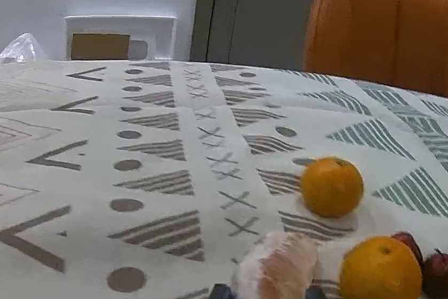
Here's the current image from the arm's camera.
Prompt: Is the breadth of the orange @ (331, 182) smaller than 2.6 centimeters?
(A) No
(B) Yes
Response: (A)

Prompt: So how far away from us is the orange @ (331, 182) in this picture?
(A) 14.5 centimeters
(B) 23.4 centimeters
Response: (B)

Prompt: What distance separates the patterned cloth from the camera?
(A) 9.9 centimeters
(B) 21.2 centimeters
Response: (B)

